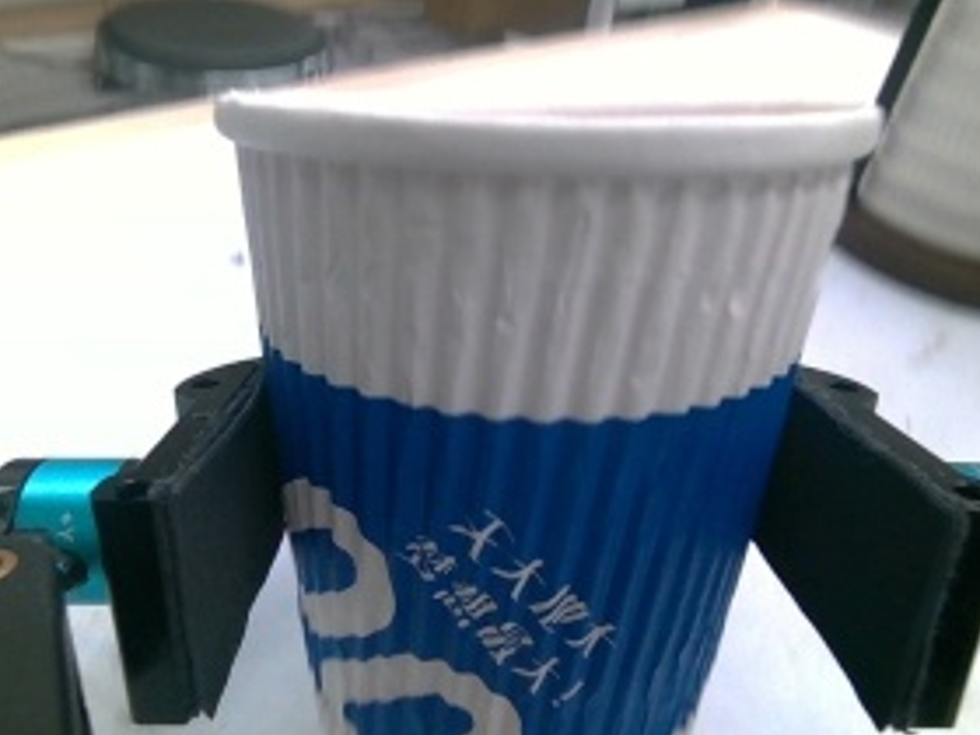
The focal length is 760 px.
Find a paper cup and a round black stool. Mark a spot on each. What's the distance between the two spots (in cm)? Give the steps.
Paper cup: at (533, 271), depth ≈ 6.0 cm
Round black stool: at (180, 47), depth ≈ 97.1 cm
Offset in the image plane ≈ 56.4 cm
Depth offset = 97.1 - 6.0 = 91.1 cm
Distance = √(offset in the image plane² + depth offset²) = √(56.4² + 91.1²) = 107.1 cm
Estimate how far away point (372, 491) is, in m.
0.074
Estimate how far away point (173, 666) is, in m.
0.072
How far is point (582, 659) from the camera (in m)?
0.077
